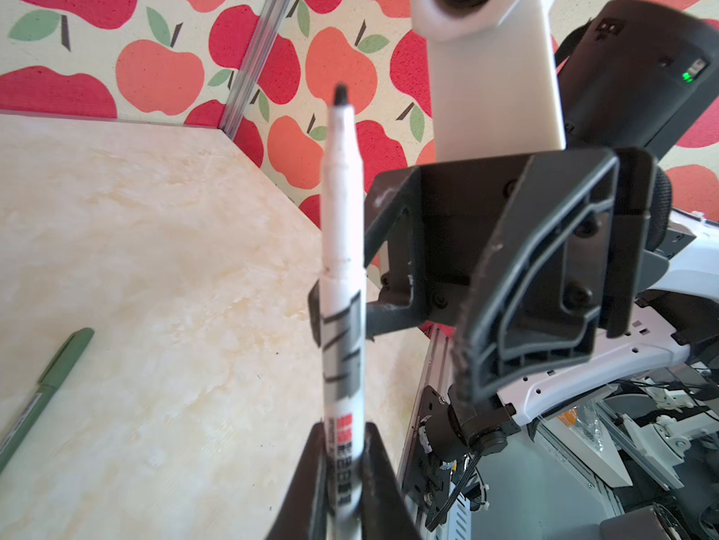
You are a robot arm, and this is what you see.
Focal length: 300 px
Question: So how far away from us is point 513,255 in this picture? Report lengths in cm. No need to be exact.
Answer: Its depth is about 7 centimeters.

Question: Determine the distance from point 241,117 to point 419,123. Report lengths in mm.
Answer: My estimate is 465 millimeters.

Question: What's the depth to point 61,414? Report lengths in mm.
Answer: Approximately 243 millimeters.

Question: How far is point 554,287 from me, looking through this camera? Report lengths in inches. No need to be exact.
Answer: Point 554,287 sits about 4 inches away.

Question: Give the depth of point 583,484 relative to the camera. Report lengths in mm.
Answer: Close to 720 millimeters.

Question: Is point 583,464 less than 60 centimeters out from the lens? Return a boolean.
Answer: False

